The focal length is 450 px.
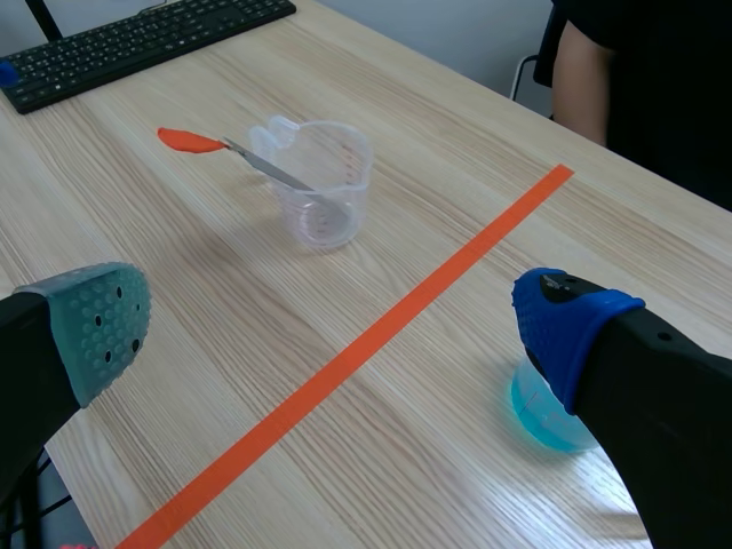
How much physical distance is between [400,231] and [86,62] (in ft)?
1.61

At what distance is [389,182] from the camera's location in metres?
0.48

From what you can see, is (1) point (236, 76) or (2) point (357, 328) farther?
(1) point (236, 76)

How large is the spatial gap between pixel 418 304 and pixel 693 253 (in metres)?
0.28

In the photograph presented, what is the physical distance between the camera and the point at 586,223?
452 mm

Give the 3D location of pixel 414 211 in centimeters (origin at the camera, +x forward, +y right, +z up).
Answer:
(45.9, 4.3, 6.3)

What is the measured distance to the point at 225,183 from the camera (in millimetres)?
478

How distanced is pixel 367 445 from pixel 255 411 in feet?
0.29

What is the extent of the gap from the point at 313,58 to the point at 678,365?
652 mm

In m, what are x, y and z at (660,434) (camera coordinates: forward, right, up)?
(0.072, 0.047, -0.026)

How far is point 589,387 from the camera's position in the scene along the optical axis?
91 millimetres

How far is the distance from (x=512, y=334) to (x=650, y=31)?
49.0 cm

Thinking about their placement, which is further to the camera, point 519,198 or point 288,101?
point 288,101

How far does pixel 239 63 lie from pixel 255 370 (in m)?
0.46

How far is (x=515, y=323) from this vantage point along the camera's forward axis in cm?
38.4

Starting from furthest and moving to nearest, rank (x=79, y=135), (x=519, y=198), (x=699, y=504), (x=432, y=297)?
(x=79, y=135) → (x=519, y=198) → (x=432, y=297) → (x=699, y=504)

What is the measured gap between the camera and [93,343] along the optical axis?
0.304ft

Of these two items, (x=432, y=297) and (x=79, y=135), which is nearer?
(x=432, y=297)

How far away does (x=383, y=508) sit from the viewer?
300mm

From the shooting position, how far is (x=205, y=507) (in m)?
0.30

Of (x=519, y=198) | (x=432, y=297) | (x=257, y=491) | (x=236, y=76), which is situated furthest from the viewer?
(x=236, y=76)

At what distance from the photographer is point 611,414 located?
8.4cm

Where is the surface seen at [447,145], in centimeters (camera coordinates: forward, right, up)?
(51.9, 8.7, 14.7)
